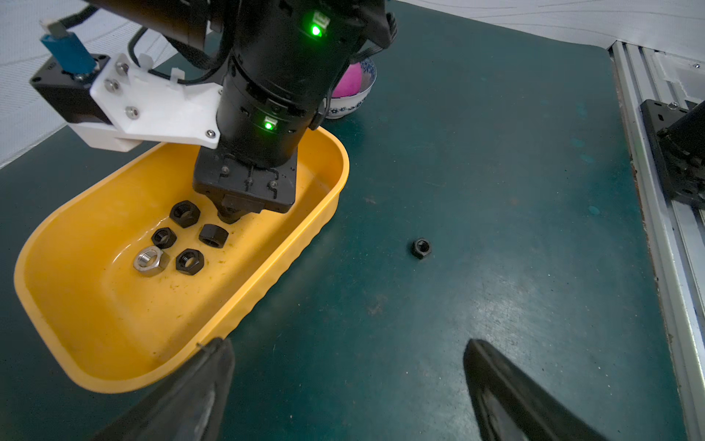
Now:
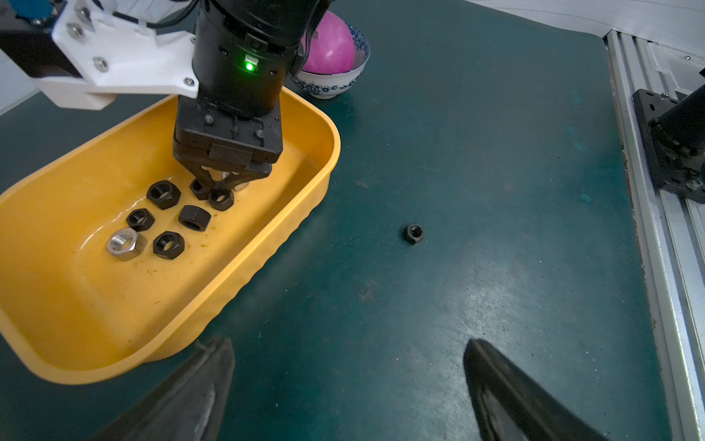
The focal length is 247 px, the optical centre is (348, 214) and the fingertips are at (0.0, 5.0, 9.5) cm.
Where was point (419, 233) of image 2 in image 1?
[426, 248]
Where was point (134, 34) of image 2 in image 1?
[166, 88]
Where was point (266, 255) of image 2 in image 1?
[280, 270]
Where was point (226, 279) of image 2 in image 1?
[244, 295]
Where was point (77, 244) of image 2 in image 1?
[107, 261]
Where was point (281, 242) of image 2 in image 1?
[294, 258]
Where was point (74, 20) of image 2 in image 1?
[113, 76]
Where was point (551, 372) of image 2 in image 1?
[562, 387]
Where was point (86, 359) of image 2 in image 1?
[117, 370]
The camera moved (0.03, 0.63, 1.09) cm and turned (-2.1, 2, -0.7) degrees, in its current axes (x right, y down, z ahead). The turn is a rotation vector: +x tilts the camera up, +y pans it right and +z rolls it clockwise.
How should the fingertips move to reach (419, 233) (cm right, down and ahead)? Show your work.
In image 1: (426, 248)
Lens distortion: small
Corrected for the turn = (426, 248) rotated by (2.1, -2, 0.7) degrees = (416, 239)
Parallax in y = 239 - 233 = 6 px, too small to triangulate
Depth by eye: about 24.8 cm
Right of the camera = (x - centre x) * depth / focal length = (419 - 348) * 24.8 / 247 = 7.1 cm
Down from the camera = (y - centre y) * depth / focal length = (233 - 214) * 24.8 / 247 = 1.9 cm
From the fingertips = (right, down, depth) - fingertips = (7.1, 1.9, 24.8) - (0.0, 5.0, 9.5) = (7.1, -3.1, 15.3) cm
Between the fingers? no
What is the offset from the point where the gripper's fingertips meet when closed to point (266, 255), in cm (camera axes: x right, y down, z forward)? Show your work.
In image 1: (280, 270)
Lens distortion: small
Corrected for the turn = (280, 270) rotated by (2.1, -2, 0.7) degrees = (271, 260)
Parallax in x = 271 - 266 = 5 px, too small to triangulate
Depth by eye: about 20.2 cm
Right of the camera: about -6.8 cm
Down from the camera: about 3.2 cm
From the fingertips = (right, down, depth) - fingertips = (-6.8, 3.2, 20.2) - (0.0, 5.0, 9.5) = (-6.8, -1.8, 10.7) cm
Between the fingers? no
